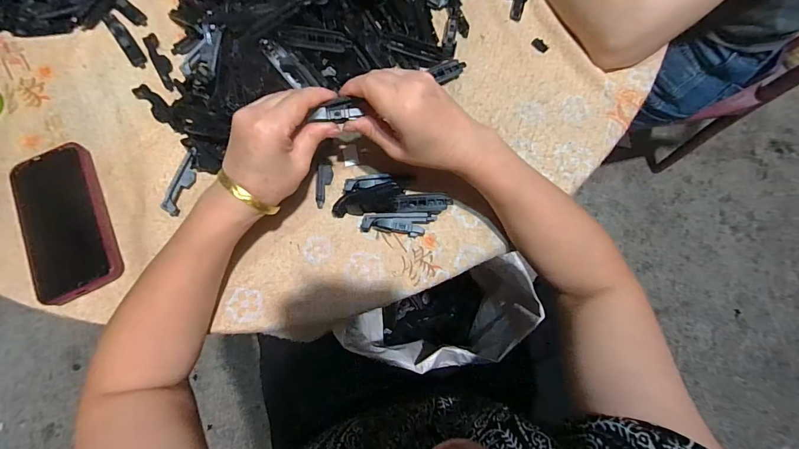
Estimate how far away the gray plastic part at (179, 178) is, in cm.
38.3
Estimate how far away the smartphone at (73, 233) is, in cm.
37.2
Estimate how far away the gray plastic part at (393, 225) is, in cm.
37.5
